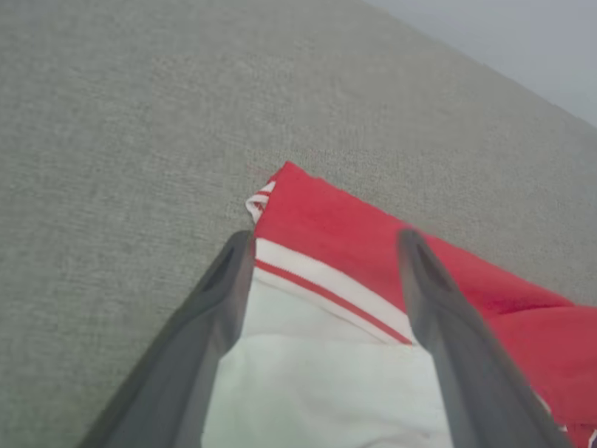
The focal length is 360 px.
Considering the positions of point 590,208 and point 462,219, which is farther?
point 590,208

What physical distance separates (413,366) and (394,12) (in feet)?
1.786

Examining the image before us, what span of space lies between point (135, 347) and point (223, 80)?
0.516 ft

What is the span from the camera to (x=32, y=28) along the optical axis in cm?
19.9

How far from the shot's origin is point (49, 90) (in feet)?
0.609

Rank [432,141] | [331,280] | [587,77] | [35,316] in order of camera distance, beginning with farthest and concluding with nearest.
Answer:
[587,77], [432,141], [331,280], [35,316]

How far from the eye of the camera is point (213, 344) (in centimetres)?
7.6

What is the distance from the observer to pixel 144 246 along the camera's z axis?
0.546 ft

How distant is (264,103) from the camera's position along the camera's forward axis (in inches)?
9.02

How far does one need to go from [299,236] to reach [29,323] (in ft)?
0.368

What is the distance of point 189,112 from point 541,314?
24.3 centimetres

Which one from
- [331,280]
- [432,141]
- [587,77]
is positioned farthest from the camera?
[587,77]

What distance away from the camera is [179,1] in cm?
25.0

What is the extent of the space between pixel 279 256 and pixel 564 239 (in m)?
0.248

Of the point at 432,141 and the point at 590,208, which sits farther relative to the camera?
the point at 590,208

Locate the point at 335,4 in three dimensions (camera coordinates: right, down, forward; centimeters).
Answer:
(3.4, -20.0, 32.2)

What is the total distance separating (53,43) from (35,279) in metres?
0.130

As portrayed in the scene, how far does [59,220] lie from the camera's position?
16.0 centimetres

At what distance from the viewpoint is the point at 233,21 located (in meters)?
0.258

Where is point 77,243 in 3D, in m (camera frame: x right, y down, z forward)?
(-0.090, 0.008, 0.159)

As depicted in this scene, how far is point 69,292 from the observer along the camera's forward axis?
0.493 feet

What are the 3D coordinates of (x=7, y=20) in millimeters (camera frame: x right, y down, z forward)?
(-152, -107, 197)

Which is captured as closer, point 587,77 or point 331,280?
point 331,280
